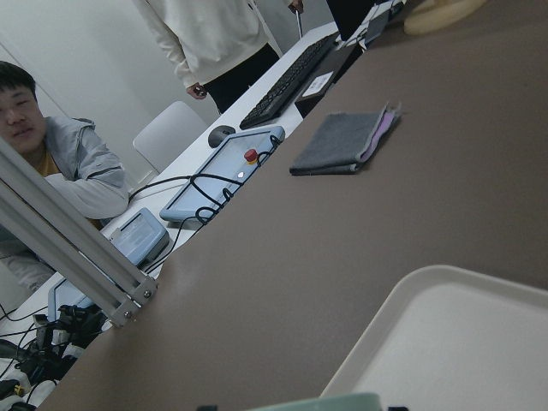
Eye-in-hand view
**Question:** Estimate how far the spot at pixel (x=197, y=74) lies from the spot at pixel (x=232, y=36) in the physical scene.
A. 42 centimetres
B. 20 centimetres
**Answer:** B

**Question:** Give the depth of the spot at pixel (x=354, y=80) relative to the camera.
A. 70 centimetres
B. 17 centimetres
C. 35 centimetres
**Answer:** A

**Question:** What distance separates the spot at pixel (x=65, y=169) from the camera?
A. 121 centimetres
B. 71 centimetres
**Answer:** A

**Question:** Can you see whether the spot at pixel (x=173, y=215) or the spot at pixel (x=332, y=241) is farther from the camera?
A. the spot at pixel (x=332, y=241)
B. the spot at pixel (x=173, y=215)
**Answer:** B

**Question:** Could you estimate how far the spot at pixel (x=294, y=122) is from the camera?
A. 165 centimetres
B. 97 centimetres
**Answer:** B

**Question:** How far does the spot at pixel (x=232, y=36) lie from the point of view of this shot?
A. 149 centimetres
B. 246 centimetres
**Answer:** A

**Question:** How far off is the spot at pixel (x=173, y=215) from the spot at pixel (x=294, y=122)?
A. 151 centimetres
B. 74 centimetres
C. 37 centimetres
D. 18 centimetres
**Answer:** C

